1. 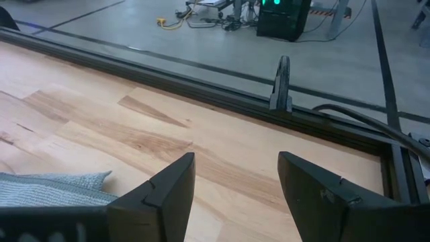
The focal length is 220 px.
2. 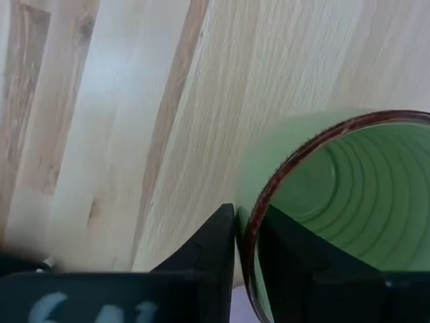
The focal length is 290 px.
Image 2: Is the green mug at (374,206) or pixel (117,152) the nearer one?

The green mug at (374,206)

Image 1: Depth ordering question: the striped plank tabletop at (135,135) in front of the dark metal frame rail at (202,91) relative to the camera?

Yes

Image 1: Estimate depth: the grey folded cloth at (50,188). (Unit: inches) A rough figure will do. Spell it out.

Seven inches

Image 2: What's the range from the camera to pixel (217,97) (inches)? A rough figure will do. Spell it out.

Eleven inches

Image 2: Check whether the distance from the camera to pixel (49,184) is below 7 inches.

No

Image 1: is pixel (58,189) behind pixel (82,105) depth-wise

No

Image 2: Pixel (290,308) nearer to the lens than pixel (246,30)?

Yes

